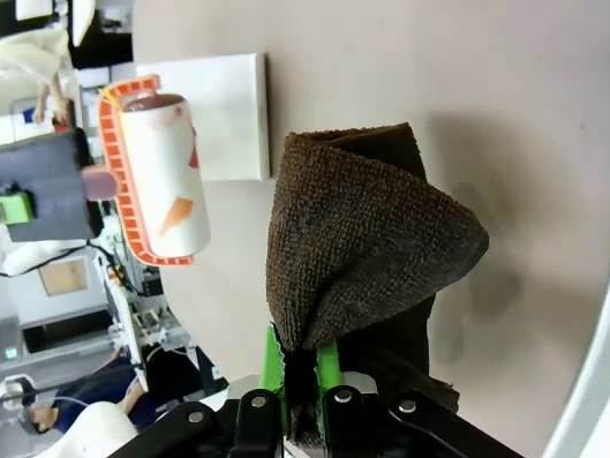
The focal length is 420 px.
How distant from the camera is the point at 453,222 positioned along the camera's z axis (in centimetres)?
12.9

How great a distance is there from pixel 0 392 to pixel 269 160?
2.288 m

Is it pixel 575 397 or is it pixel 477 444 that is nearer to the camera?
pixel 477 444

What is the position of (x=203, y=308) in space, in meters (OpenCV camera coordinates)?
(-0.153, 0.121, 0.618)

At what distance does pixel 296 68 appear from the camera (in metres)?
0.301

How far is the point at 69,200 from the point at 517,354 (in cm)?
30.7

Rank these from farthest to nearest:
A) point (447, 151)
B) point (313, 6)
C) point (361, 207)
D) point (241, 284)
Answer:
point (241, 284) > point (313, 6) > point (447, 151) > point (361, 207)

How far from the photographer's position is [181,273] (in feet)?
2.218

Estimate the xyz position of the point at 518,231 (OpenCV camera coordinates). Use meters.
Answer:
(0.102, 0.001, 0.184)

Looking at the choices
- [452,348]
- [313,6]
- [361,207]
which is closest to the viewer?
[361,207]

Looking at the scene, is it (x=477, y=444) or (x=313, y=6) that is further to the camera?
(x=313, y=6)

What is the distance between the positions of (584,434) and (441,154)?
0.160m

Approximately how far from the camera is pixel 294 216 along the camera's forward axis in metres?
0.131

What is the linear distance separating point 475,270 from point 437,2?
141 mm

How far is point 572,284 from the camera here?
16.2 centimetres

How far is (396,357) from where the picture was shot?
15.5 centimetres

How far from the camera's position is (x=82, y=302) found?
5.390 m

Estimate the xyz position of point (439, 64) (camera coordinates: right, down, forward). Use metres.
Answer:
(0.071, -0.085, 0.200)

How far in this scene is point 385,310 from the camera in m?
0.131

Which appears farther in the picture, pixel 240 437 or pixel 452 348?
pixel 452 348

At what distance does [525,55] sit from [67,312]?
636.9cm

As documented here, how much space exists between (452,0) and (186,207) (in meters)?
0.208

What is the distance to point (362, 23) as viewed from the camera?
237mm
